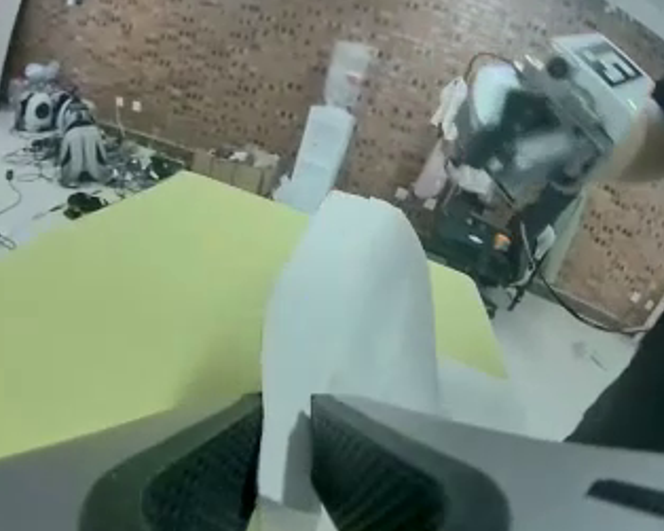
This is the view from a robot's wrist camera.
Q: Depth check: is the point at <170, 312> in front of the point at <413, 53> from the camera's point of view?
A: yes
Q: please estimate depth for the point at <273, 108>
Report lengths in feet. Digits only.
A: 8.2
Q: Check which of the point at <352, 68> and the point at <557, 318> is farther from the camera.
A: point at <557, 318>
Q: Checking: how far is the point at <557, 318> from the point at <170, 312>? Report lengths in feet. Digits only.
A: 10.0
